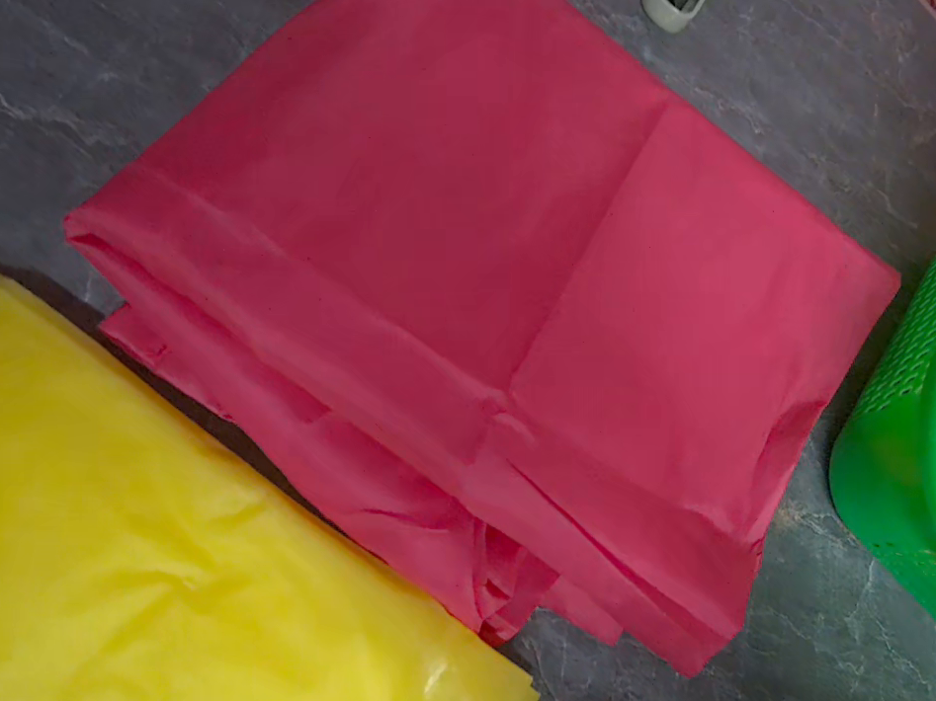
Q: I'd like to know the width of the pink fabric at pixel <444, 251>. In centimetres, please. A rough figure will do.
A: I'd put it at 26 centimetres.
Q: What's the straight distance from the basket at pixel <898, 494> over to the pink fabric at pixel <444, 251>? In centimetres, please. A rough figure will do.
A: approx 22 centimetres
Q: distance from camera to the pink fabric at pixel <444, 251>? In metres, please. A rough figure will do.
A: I'd estimate 0.24 metres.
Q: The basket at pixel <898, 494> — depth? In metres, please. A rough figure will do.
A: 0.29 metres or so.
